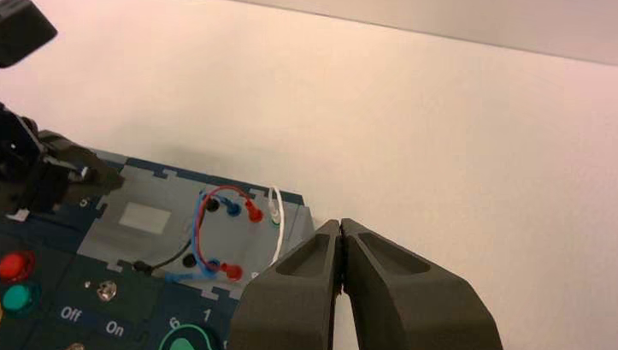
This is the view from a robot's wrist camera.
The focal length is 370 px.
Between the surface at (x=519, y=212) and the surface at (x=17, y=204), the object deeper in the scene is the surface at (x=519, y=212).
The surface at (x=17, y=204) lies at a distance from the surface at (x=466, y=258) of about 40.7 centimeters.
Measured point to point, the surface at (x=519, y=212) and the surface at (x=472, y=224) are 5.8 centimeters apart.
